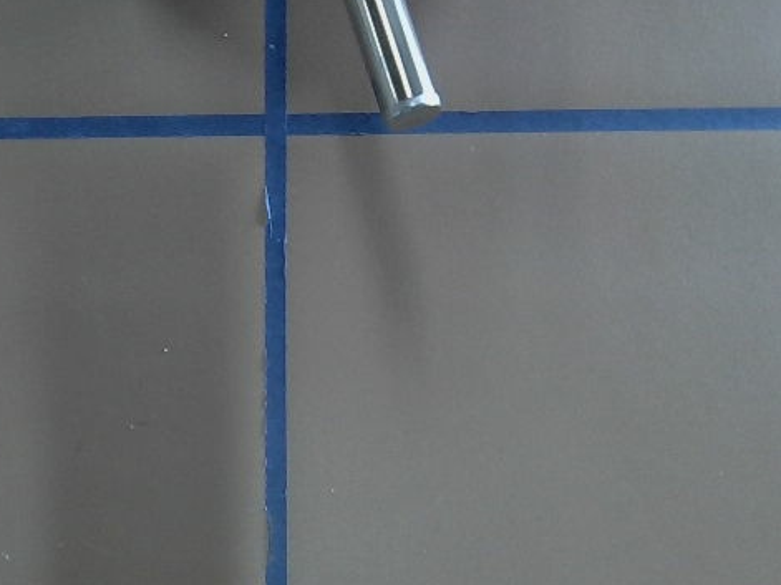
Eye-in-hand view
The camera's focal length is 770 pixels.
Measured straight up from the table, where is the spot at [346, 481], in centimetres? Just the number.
0.0
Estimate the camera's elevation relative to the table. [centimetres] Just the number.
35.5
